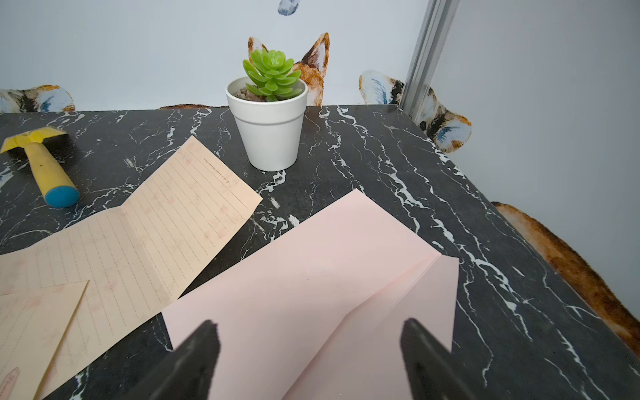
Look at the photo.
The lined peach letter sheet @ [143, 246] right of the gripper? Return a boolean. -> False
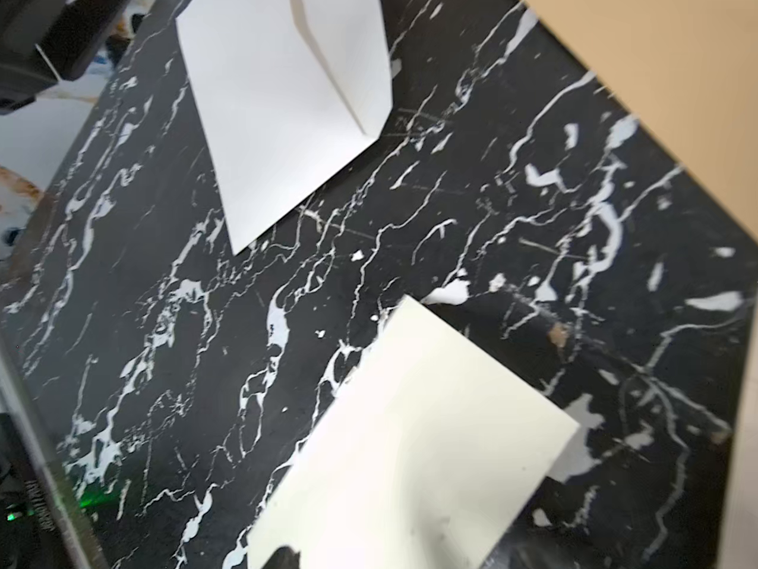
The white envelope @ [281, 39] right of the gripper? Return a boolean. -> False
